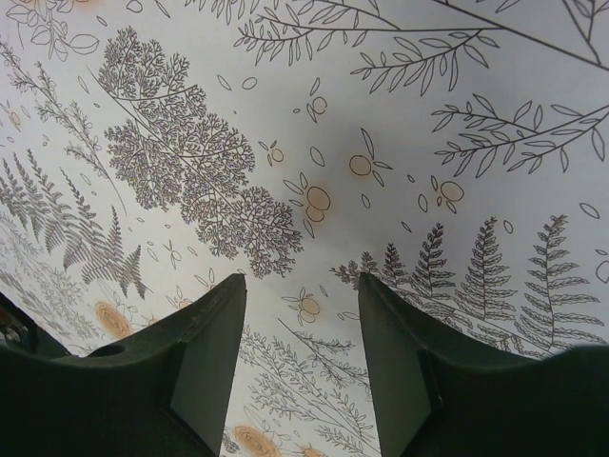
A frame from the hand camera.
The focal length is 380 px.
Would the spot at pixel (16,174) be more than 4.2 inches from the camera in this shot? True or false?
true
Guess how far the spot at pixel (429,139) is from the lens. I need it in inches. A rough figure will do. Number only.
5
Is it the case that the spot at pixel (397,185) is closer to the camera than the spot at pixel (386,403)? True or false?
false
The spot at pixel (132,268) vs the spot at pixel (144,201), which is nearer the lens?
spot at pixel (144,201)
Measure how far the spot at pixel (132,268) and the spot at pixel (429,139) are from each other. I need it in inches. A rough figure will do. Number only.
8
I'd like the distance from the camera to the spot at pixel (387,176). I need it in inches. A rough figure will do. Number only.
5
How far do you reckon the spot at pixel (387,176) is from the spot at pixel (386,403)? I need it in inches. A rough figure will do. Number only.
3
